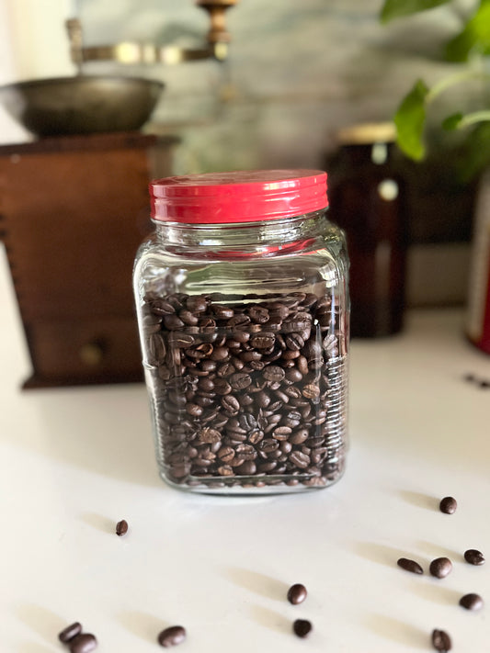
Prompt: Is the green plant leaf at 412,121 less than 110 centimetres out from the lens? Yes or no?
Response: yes

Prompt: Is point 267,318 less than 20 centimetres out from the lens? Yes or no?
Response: no

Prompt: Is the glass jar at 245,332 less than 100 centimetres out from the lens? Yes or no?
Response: yes

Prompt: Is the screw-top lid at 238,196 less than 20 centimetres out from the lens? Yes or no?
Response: no

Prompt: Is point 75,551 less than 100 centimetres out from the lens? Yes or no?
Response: yes

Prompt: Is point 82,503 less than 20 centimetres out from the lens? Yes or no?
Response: no

